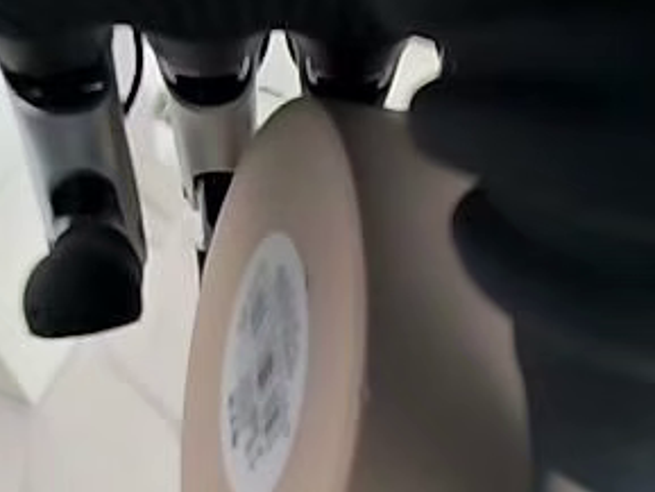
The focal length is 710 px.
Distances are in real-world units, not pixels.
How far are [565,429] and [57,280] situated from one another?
0.10 m

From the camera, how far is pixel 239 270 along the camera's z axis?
4.93 inches

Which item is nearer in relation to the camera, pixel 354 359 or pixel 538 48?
pixel 538 48

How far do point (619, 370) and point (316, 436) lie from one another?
0.04 metres

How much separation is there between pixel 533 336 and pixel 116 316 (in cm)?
9.2

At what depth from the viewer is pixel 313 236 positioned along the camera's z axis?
0.10m

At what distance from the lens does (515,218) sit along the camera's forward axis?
6.4cm

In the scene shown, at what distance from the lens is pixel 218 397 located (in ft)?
0.41

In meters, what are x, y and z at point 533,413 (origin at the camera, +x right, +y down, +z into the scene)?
(0.021, 0.017, 0.072)

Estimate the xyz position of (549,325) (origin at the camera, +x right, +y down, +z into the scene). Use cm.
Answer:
(1.9, 0.7, 6.2)

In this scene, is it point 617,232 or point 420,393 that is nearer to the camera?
point 617,232

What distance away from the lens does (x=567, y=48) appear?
5.5 centimetres

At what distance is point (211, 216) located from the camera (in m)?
0.16

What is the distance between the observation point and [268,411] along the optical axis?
0.336 feet

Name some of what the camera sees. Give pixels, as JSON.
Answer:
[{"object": "cup", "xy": [354, 416]}]

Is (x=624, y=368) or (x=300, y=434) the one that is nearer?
(x=624, y=368)

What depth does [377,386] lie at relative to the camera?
0.08 metres

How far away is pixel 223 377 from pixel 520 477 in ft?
0.20
